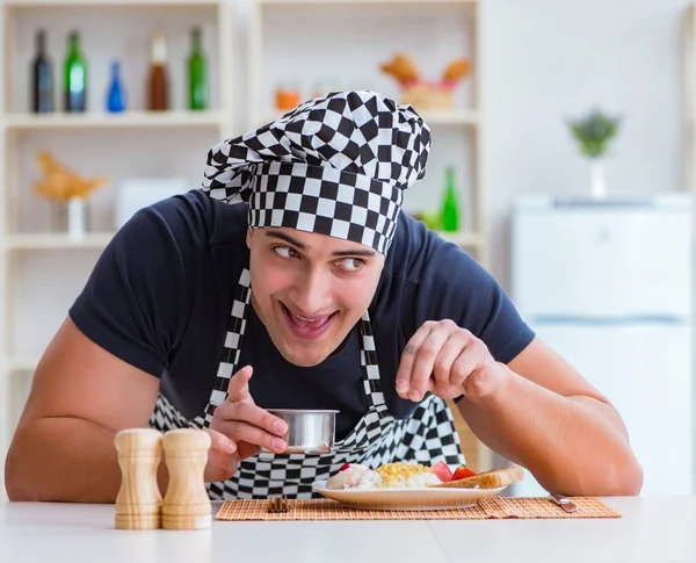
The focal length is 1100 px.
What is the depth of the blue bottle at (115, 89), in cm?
463.3
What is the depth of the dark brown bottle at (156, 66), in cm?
465.6
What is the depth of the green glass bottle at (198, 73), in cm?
463.3
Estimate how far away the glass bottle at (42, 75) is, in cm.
465.6
